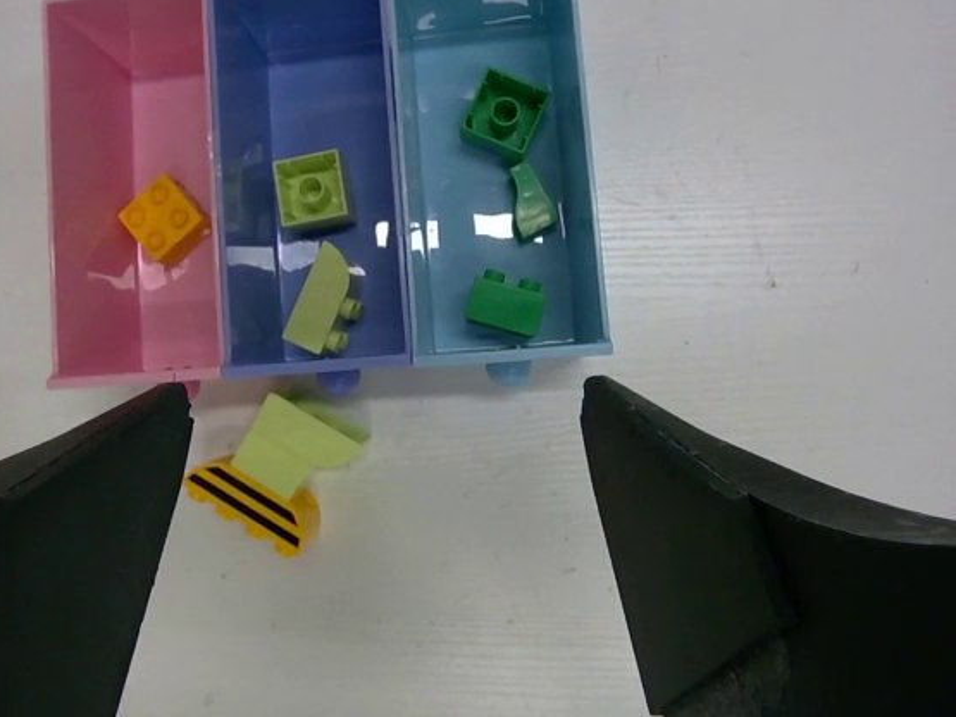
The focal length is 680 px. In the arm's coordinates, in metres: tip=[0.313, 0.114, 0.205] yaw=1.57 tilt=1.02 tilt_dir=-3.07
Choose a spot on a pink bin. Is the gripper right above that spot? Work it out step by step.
Pink bin: pixel (135, 321)
Where the gripper would land: (445, 400)
Offset right in the picture ≈ -0.154 m
Offset up in the picture ≈ 0.041 m
Picture right, in the arm's axes = (cos(yaw), sin(yaw)) = (cos(1.57), sin(1.57)) = (0.001, 1.000)
Picture up, in the arm's axes = (-sin(yaw), cos(yaw)) = (-1.000, 0.001)
Move = offset right × picture right + offset up × picture up = -0.154 × (0.001, 1.000) + 0.041 × (-1.000, 0.001) = (-0.041, -0.154) m
Goal = tip + move = (0.313, 0.114) + (-0.041, -0.154) = (0.272, -0.040) m
Length of the move = √((-0.041)² + (-0.154)²) = 0.159 m
Lined up (within 0.02 m)? 0.159 ≥ 0.02, so no
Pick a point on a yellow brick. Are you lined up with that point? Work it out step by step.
Yellow brick: pixel (166, 221)
Where the gripper would land: (445, 400)
Offset right in the picture ≈ -0.131 m
Offset up in the picture ≈ 0.087 m
Picture right, in the arm's axes = (cos(yaw), sin(yaw)) = (cos(1.57), sin(1.57)) = (0.001, 1.000)
Picture up, in the arm's axes = (-sin(yaw), cos(yaw)) = (-1.000, 0.001)
Move = offset right × picture right + offset up × picture up = -0.131 × (0.001, 1.000) + 0.087 × (-1.000, 0.001) = (-0.087, -0.131) m
Goal = tip + move = (0.313, 0.114) + (-0.087, -0.131) = (0.226, -0.017) m
Length of the move = √((-0.087)² + (-0.131)²) = 0.157 m
Lined up (within 0.02 m)? 0.157 ≥ 0.02, so no
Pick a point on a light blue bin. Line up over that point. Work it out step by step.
Light blue bin: pixel (495, 2)
Where the gripper would land: (445, 400)
Offset right in the picture ≈ 0.030 m
Offset up in the picture ≈ 0.179 m
Picture right, in the arm's axes = (cos(yaw), sin(yaw)) = (cos(1.57), sin(1.57)) = (0.001, 1.000)
Picture up, in the arm's axes = (-sin(yaw), cos(yaw)) = (-1.000, 0.001)
Move = offset right × picture right + offset up × picture up = 0.030 × (0.001, 1.000) + 0.179 × (-1.000, 0.001) = (-0.179, 0.030) m
Goal = tip + move = (0.313, 0.114) + (-0.179, 0.030) = (0.134, 0.144) m
Length of the move = √((-0.179)² + 0.030²) = 0.181 m
Lined up already (within 0.02 m)? 0.181 ≥ 0.02, so no
